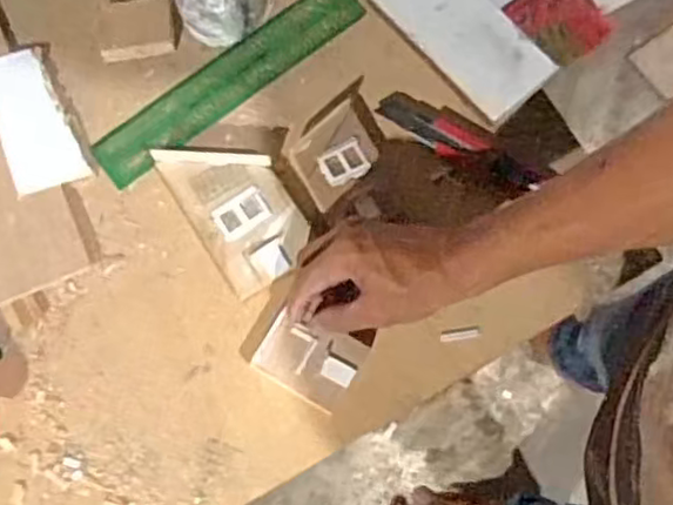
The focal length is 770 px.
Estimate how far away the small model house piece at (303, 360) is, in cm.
57.9
